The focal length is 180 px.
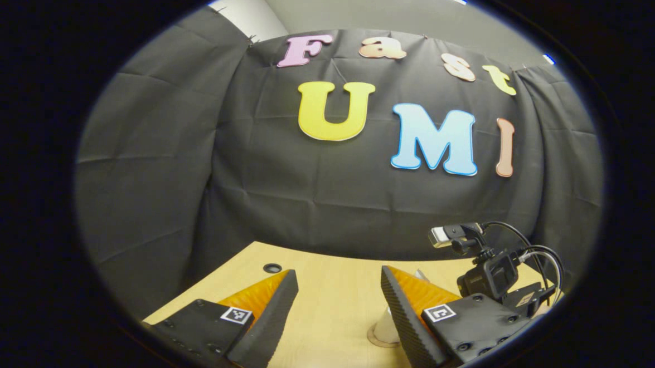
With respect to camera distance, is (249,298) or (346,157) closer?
(249,298)

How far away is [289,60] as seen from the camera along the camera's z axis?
30.53 inches

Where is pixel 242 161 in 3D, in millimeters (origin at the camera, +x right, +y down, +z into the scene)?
(-428, -133, 823)

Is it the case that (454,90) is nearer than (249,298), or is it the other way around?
(249,298)

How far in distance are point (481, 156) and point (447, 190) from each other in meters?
0.290

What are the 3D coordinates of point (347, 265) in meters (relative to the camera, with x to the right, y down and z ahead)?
(0.070, 0.344, 0.594)

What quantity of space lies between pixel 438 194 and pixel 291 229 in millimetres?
698

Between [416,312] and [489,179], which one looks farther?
[489,179]

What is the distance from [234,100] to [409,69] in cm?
96.9

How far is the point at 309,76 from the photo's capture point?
0.756 m

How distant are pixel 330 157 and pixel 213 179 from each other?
67.5cm

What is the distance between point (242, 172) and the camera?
826 mm

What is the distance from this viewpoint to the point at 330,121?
0.754 meters

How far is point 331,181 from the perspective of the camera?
75.8 cm

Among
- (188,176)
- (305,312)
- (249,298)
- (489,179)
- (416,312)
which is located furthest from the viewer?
(188,176)

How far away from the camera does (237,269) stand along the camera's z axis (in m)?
0.454

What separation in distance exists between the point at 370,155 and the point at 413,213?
0.345 meters

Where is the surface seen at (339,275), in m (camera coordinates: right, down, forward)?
(0.036, 0.342, 0.518)

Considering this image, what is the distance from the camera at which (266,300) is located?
85 mm

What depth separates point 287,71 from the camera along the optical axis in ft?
2.542

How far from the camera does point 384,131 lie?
710 millimetres

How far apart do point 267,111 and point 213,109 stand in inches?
14.27

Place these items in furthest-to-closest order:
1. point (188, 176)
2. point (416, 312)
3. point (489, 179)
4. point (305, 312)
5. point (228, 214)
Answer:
point (228, 214), point (188, 176), point (489, 179), point (305, 312), point (416, 312)
